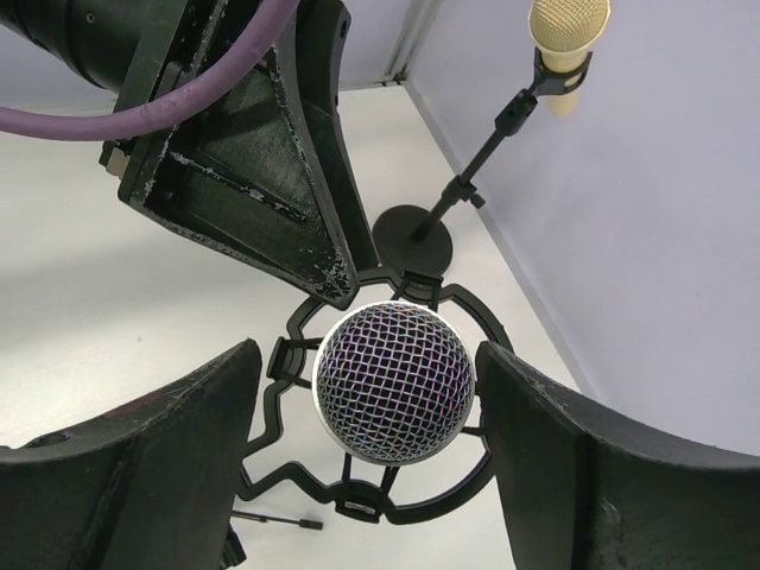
Question: Using the camera axes x forward, y left, z up, what are the x, y, z coordinates of the mic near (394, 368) in mm?
Answer: (133, -4, -23)

